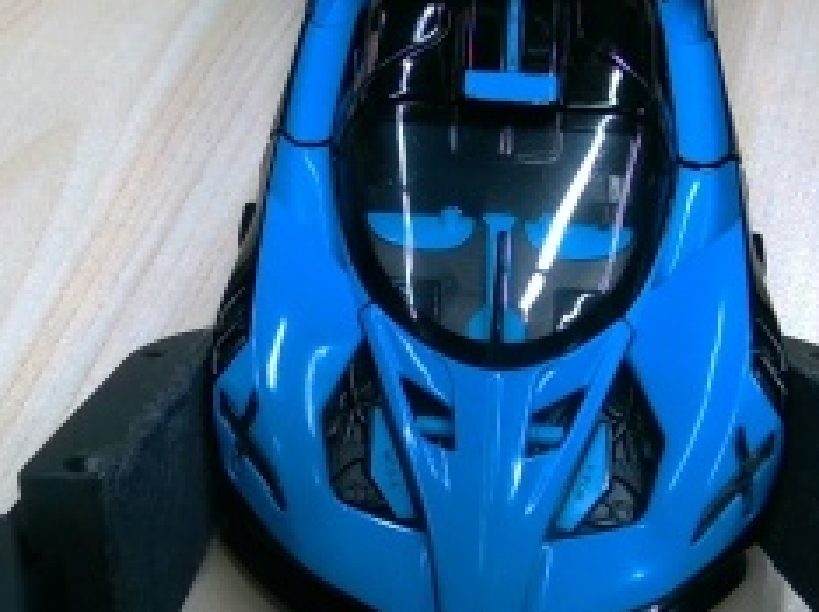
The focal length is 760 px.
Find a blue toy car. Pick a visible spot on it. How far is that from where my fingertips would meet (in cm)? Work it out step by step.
Where the fingertips would meet: pixel (474, 379), depth ~ 11.4 cm
Blue toy car: pixel (498, 358), depth ~ 8.0 cm
Forward = object depth - fingertip depth = 8.0 - 11.4 = -3.4 cm
Right of the fingertips ~ 0.0 cm
Down from the fingertips ~ -0.4 cm
Straight-line distance = sqrt(forward**2 + right**2 + down**2) = sqrt((-3.4)**2 + 0.0**2 + (-0.4)**2) = 3.4 cm
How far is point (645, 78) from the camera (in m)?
0.090
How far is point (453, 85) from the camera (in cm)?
8.8
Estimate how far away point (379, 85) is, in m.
0.091
